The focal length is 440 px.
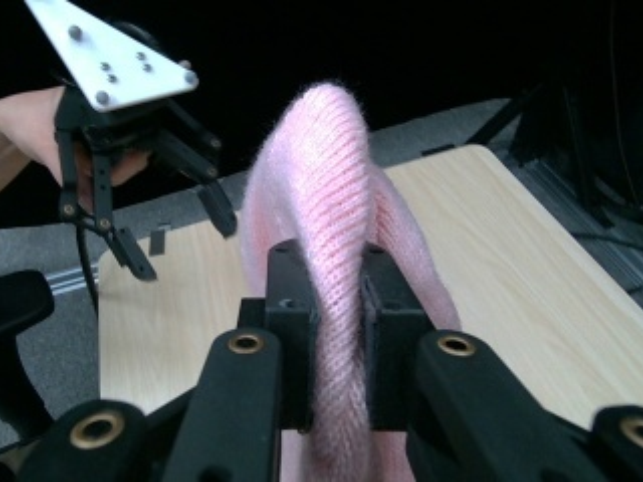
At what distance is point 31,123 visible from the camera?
280 millimetres

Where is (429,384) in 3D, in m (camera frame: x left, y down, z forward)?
(-0.016, 0.022, 0.068)

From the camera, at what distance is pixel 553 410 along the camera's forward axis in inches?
17.33

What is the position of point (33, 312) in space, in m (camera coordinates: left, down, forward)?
(0.344, 0.085, 0.487)

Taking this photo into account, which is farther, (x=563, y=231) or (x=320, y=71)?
(x=320, y=71)

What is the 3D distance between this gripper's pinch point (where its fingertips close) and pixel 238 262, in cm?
46.9

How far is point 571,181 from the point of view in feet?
4.862

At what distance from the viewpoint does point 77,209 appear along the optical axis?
0.253 m

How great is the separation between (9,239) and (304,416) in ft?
5.790

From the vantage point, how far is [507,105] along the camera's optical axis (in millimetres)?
1395

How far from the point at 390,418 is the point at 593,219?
153.4 cm

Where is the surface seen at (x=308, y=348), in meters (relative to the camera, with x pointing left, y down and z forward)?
(0.003, 0.019, 0.079)

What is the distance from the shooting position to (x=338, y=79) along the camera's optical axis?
3.893ft

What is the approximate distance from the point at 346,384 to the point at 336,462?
0.050ft

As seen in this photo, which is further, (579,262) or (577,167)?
(577,167)

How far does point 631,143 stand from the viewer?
51.65 inches

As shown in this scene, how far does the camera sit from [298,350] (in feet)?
0.259

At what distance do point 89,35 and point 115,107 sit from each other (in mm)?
41

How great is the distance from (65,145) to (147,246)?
1.178 feet

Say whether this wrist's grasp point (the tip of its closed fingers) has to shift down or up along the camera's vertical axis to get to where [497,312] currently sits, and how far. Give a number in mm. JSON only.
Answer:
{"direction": "down", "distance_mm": 71}

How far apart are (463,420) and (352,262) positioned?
0.042 m

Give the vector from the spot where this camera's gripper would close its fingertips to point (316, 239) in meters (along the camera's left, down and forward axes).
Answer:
(-0.001, -0.009, -0.019)

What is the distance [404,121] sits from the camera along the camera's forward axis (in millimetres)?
1398

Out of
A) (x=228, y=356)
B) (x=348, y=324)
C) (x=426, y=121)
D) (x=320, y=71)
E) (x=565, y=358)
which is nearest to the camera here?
(x=228, y=356)

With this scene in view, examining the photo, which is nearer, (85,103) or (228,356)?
(228,356)

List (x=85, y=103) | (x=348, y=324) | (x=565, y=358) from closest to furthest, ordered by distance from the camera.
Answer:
(x=348, y=324) < (x=85, y=103) < (x=565, y=358)

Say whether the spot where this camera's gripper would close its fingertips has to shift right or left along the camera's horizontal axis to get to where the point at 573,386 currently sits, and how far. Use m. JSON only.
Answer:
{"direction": "right", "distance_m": 0.249}
